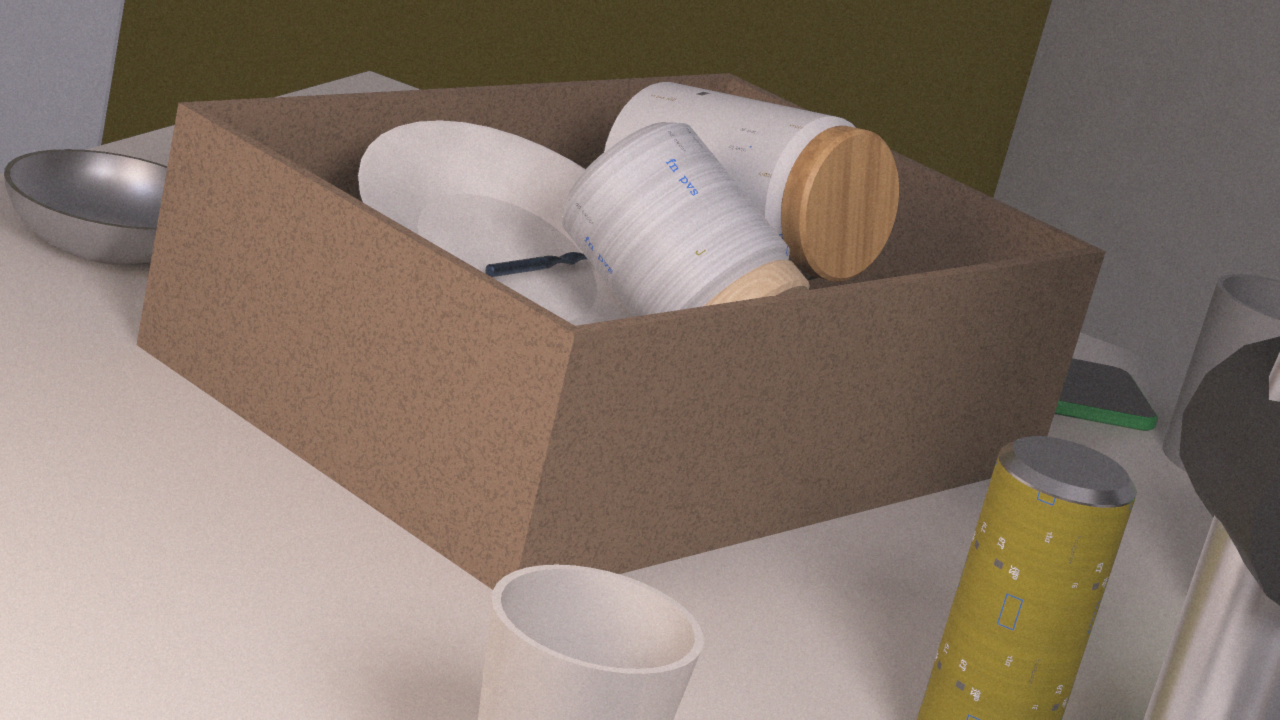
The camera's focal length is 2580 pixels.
Prompt: what depth is the bowl located at [89, 197] at
Use centimeters.
Response: 133.8 centimeters

Prompt: depth of the jar located at [674, 226]
Use centimeters.
Response: 110.9 centimeters

Prompt: Which object lies further away from the lens, the point at [598, 432] or the point at [1076, 367]?
Response: The point at [1076, 367]

Prompt: Along the viewing direction, how far away is the point at [793, 492] (centimeters)?
Response: 117.0 centimeters

Prompt: Does the gap between the lens and the point at [575, 298] exceed 91 centimeters? Return a boolean.
Response: True

Prompt: Estimate how far from the lens the point at [743, 88] is. Use centimeters.
Response: 142.3 centimeters

